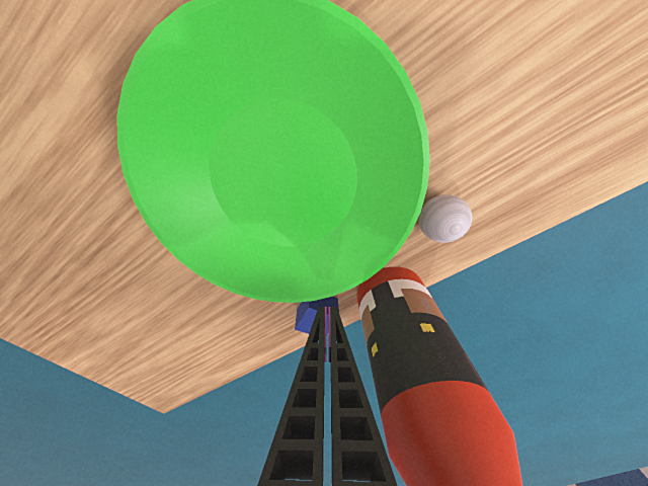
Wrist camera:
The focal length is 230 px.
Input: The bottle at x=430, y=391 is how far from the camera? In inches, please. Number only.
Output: 3.8
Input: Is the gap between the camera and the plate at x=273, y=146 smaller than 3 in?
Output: no
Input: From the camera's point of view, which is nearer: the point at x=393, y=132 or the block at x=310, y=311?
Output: point at x=393, y=132
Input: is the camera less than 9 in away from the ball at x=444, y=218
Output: yes
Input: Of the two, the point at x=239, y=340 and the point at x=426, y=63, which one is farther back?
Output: point at x=239, y=340
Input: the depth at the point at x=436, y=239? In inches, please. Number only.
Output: 5.3
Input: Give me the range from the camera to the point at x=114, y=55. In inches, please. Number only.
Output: 4.3
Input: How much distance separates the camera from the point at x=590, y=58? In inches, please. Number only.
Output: 4.4
